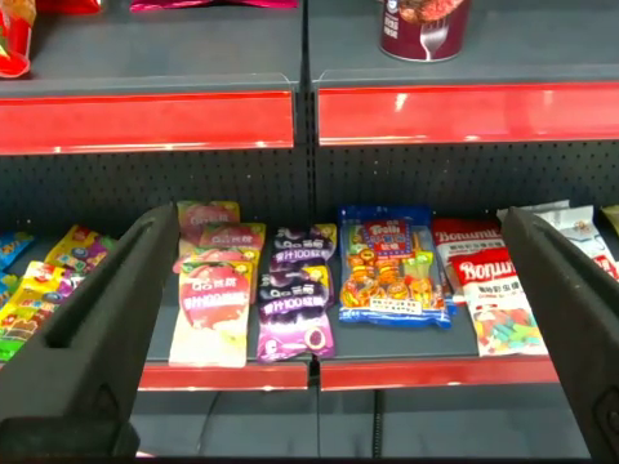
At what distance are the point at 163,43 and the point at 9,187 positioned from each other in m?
0.55

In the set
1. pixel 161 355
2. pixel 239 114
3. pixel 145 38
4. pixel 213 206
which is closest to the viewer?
pixel 239 114

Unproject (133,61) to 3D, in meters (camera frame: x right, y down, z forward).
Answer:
(-0.140, -0.136, 0.340)

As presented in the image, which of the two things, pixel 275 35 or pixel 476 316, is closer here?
pixel 275 35

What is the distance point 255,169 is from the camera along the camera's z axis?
0.72 meters

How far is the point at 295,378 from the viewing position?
0.59 meters

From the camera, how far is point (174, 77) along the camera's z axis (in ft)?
1.01

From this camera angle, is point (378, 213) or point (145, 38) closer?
point (145, 38)

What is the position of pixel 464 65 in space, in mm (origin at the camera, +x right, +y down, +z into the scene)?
(115, -122, 309)

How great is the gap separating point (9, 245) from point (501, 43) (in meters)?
0.85

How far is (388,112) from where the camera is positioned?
301mm

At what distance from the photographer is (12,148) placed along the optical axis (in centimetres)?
32.2

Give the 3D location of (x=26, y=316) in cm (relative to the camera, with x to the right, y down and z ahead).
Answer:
(-44.2, 13.3, 66.0)

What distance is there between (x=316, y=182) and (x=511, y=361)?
410 mm

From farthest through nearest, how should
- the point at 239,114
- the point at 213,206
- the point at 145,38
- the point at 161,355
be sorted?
the point at 213,206, the point at 161,355, the point at 145,38, the point at 239,114

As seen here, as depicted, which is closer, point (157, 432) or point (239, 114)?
point (239, 114)

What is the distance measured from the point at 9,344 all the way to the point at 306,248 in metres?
0.47

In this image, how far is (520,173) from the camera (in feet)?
2.40

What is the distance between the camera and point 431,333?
612 millimetres

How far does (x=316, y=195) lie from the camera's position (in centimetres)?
75.5

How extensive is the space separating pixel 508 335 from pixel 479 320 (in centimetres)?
4.4

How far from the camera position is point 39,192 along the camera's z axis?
747 mm

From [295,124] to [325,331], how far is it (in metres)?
0.37
